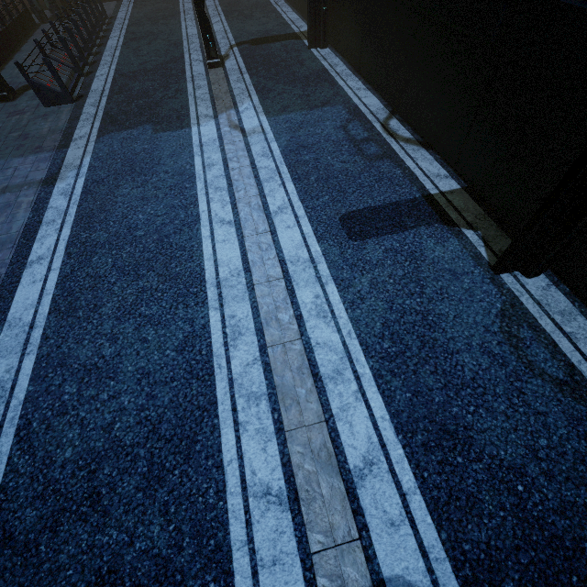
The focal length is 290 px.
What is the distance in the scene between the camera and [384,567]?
123 inches

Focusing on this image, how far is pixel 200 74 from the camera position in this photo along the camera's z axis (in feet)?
36.2

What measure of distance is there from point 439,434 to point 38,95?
14717 mm

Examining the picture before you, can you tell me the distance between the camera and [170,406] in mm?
4156

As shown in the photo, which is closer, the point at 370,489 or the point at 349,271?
the point at 370,489

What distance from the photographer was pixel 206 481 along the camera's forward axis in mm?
3619

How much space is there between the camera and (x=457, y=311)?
477 centimetres

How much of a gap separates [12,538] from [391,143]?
9879 millimetres

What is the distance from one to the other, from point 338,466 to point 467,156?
660 cm

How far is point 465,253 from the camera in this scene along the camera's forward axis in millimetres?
5438

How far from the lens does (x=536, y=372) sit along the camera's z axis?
4145 millimetres

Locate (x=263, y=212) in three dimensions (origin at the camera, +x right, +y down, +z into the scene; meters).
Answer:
(-0.65, -1.76, 6.38)

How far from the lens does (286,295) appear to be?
5.10 metres

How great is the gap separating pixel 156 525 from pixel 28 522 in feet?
5.11

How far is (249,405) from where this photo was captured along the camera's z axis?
4105 millimetres

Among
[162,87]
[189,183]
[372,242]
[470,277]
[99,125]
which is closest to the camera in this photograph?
[470,277]

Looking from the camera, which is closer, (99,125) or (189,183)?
(189,183)

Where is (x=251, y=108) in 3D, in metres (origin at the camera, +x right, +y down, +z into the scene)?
(-1.31, -5.80, 9.22)

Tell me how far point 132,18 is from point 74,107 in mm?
10713

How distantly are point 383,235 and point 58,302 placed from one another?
6215mm

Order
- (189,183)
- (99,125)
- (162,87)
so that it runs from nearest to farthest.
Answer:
1. (189,183)
2. (99,125)
3. (162,87)

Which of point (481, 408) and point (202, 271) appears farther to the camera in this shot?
point (202, 271)

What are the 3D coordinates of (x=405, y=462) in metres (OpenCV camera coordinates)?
(1.38, 2.09, 3.62)
